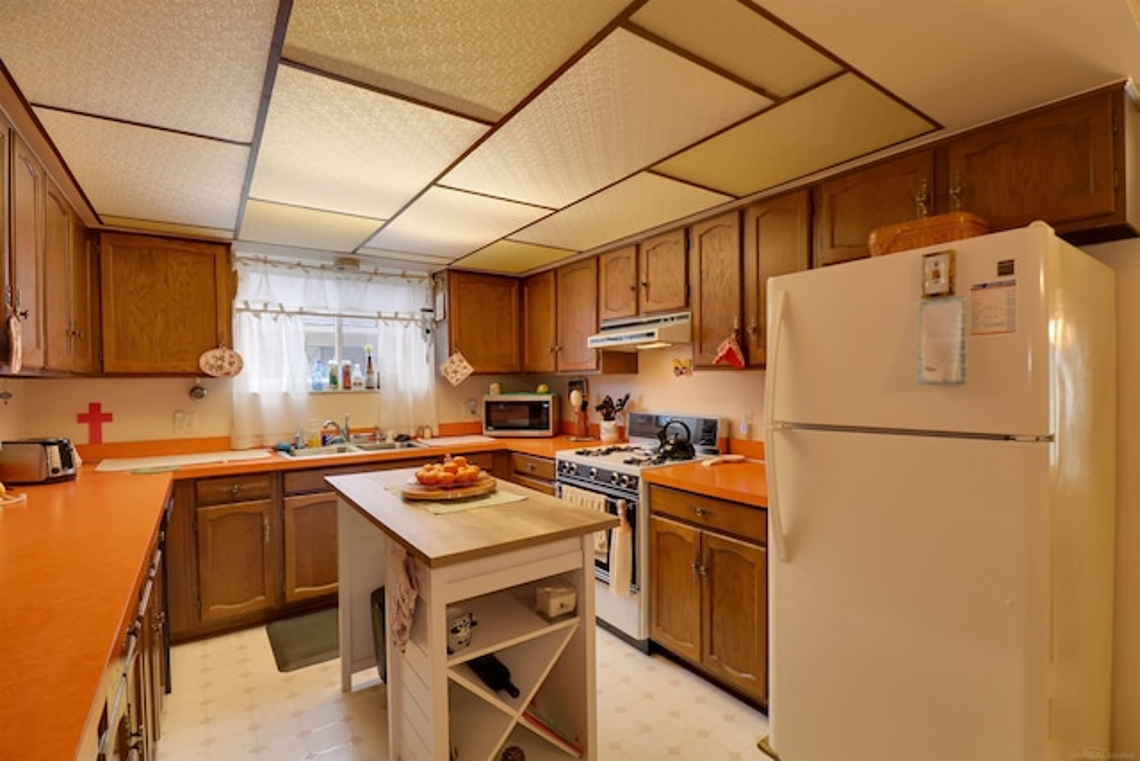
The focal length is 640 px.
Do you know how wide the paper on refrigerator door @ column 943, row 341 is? 0.12 m.
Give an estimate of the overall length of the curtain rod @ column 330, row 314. 1.12 m.
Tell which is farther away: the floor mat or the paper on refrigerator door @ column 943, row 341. The floor mat.
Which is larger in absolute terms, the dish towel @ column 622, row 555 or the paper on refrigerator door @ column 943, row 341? The dish towel.
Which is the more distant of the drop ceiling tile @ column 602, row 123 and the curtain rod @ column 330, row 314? The curtain rod.
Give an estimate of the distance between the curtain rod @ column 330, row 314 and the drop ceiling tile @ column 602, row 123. 2.38 m.
